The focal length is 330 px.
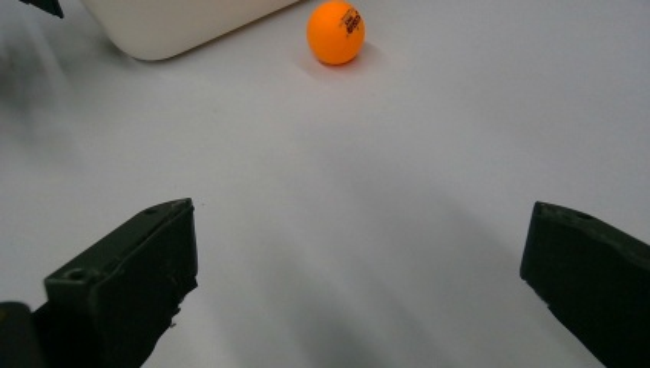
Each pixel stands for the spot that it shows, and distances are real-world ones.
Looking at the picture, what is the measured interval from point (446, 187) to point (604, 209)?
7.3cm

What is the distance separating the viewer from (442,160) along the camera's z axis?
0.184 m

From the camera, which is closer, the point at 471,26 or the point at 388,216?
the point at 388,216

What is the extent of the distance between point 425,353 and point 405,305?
0.062ft

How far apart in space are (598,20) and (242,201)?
295mm

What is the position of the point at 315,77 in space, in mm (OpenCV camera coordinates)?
(-7, -75, 236)

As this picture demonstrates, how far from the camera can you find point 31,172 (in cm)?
20.1

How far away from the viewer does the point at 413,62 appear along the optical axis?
238 mm

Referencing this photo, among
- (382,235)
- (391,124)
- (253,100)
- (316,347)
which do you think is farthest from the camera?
(253,100)

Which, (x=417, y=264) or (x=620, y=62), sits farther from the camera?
(x=620, y=62)

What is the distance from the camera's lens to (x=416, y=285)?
145mm

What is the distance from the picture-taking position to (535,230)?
0.084 metres

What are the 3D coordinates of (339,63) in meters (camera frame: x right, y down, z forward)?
(0.011, -0.084, 0.234)

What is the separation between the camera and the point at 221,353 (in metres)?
0.135

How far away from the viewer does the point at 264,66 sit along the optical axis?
248mm

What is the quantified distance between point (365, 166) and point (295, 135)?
4.9cm

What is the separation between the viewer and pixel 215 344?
0.137 m
